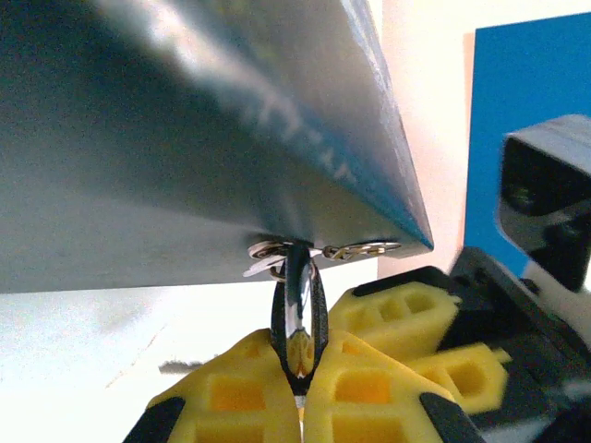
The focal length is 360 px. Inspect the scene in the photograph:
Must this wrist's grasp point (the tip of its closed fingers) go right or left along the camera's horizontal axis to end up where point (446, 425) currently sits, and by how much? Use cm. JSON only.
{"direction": "right", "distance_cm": 2.1}

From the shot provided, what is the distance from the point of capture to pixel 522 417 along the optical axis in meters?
0.10

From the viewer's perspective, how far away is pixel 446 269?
0.60 meters

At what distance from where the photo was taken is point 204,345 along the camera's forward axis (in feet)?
0.62

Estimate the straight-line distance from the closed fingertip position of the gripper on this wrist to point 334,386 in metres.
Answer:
0.03

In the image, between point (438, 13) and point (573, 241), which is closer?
point (573, 241)

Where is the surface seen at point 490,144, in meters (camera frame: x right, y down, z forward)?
(0.299, -0.117, 0.553)

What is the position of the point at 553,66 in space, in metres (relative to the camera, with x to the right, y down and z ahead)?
(0.365, -0.218, 0.509)

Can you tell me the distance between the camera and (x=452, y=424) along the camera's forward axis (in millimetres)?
55

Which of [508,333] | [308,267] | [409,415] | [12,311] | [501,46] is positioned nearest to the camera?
[409,415]

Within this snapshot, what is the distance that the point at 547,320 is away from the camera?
126 mm

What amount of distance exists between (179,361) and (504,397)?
5.34 inches

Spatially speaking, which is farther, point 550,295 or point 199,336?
point 199,336

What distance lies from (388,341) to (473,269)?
0.05 m

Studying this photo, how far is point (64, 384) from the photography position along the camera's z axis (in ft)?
0.40

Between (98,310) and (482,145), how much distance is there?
57.8 centimetres

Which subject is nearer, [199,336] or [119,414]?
[119,414]

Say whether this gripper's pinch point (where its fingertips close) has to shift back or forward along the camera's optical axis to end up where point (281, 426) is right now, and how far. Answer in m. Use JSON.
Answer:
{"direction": "back", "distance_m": 0.038}

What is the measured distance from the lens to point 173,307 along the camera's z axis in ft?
0.55

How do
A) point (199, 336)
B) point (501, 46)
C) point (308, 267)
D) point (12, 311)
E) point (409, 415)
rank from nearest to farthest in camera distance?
point (409, 415)
point (308, 267)
point (12, 311)
point (199, 336)
point (501, 46)

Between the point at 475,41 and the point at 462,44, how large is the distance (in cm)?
1.8

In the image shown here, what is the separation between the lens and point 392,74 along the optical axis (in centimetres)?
59.2

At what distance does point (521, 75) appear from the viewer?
0.53 m

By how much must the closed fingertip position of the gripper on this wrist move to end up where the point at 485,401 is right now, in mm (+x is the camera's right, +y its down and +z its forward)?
(53, 17, 9)

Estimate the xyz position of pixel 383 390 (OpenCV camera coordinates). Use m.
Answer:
(0.017, 0.032, 0.069)

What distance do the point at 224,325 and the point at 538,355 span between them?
15.0 centimetres

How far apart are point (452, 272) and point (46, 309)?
157 mm
